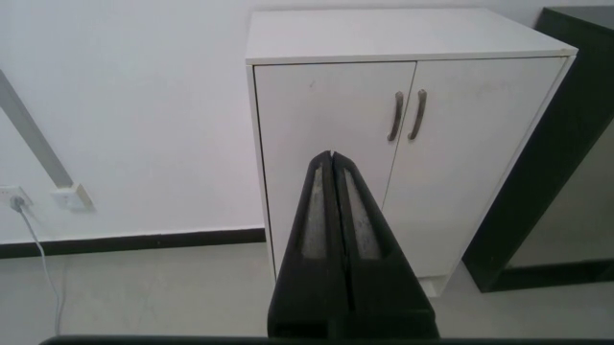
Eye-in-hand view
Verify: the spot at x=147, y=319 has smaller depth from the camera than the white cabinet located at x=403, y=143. Nope.
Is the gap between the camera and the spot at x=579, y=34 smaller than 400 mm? Nope.
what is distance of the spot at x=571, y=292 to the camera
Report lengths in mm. 1000 mm.
